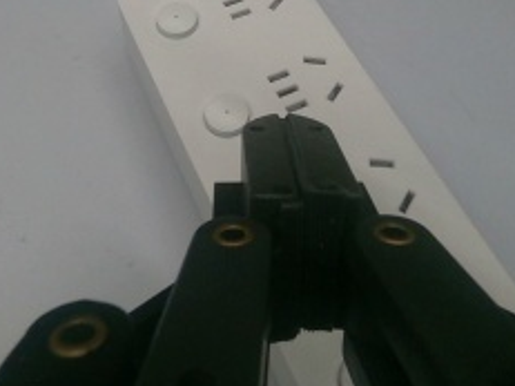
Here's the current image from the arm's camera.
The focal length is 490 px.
Operator: Please check if the round button at (226, 114)'s width goes beyond 0.03 metres.
Robot: no
Operator: What is the depth value of the round button at (226, 114)? Tell me briefly.
Robot: Estimated at 0.153 metres.
